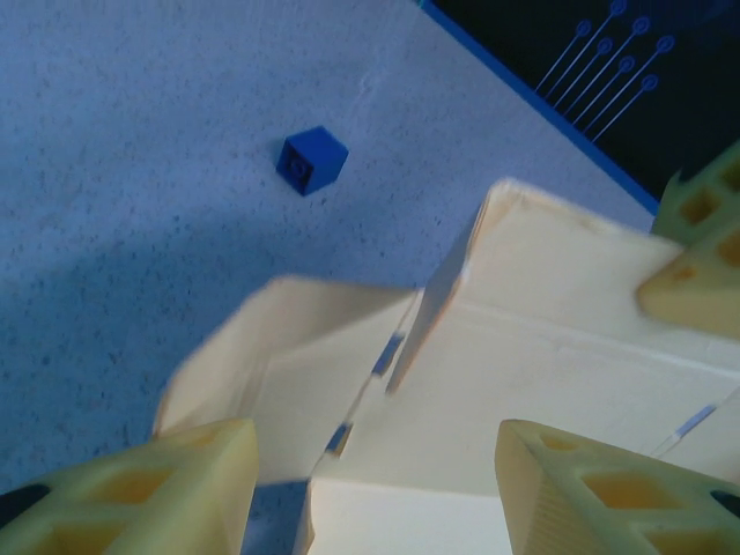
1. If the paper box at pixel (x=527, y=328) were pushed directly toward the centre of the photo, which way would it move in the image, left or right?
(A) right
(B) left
(B)
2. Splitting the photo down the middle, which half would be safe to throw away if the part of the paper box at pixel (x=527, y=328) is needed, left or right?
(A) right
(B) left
(B)
